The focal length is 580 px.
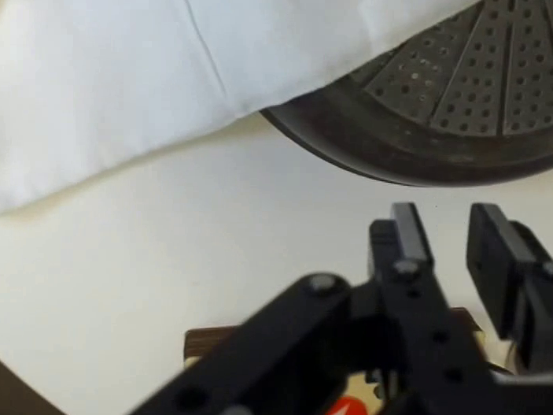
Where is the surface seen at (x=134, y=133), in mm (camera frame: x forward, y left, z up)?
(343, 82, 43)

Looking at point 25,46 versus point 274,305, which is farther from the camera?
point 25,46

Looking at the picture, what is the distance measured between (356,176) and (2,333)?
249mm

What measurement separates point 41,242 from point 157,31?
0.493ft

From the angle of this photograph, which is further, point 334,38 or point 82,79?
point 82,79

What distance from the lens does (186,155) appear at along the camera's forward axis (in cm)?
35.1

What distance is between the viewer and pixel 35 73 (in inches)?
12.79

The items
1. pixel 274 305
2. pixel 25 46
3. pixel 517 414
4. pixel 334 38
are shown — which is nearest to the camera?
pixel 517 414

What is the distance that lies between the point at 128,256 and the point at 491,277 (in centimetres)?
27.1

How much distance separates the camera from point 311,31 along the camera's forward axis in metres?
0.265

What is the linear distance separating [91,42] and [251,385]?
0.884ft

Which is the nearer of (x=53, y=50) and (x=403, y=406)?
(x=403, y=406)

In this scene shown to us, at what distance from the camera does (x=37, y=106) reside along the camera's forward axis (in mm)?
333

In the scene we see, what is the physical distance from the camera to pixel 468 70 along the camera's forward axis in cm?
27.8

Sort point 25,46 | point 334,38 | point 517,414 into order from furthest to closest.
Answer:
point 25,46
point 334,38
point 517,414

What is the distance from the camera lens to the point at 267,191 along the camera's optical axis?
1.193 ft

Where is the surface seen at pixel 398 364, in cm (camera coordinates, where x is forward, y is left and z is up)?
(10.5, -2.2, -2.9)

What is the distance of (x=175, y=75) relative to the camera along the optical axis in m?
0.328

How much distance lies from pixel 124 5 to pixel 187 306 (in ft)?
0.634

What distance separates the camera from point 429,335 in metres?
0.098

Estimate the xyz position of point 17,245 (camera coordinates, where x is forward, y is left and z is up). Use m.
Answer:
(0.370, 0.156, -0.022)

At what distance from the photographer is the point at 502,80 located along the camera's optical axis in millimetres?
282

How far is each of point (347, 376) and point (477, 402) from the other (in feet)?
0.154
